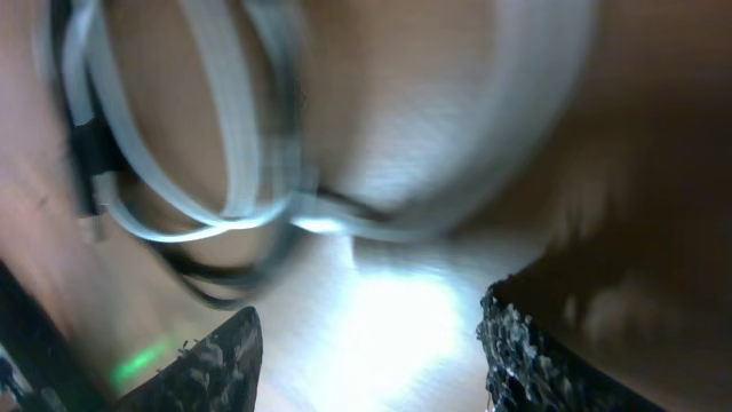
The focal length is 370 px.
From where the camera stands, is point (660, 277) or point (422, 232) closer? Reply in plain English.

It looks like point (660, 277) is nearer.

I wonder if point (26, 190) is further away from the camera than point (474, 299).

Yes.

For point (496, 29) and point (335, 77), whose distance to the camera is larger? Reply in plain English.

I'd go with point (335, 77).

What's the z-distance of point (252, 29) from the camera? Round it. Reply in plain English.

Maybe 11 cm.

